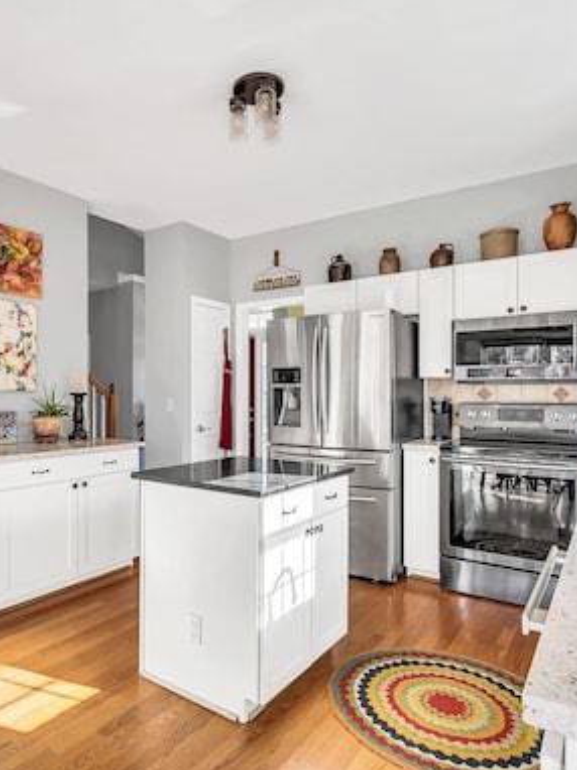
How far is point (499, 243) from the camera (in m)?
3.564
